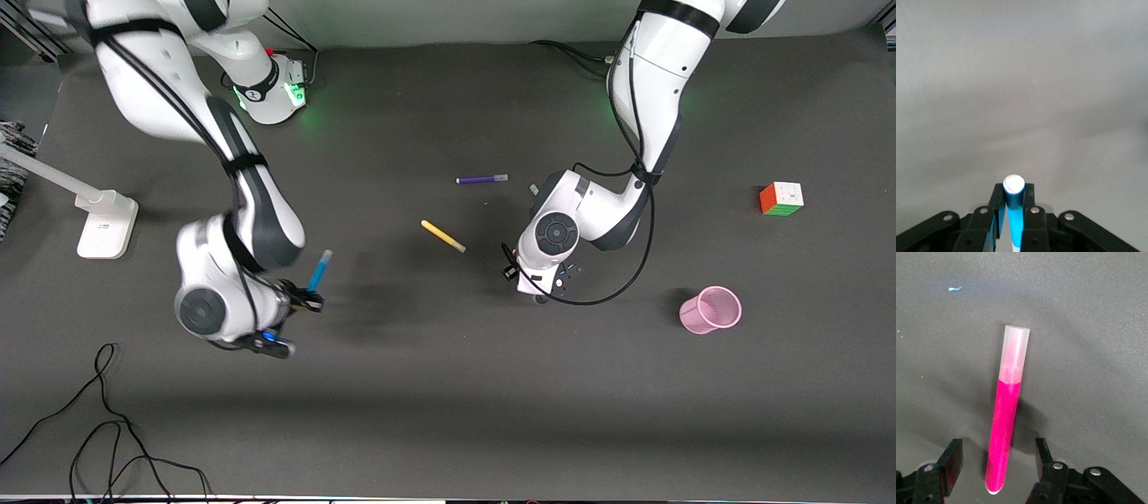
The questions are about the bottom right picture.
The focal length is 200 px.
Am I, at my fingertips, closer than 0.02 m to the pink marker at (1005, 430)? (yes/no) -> no
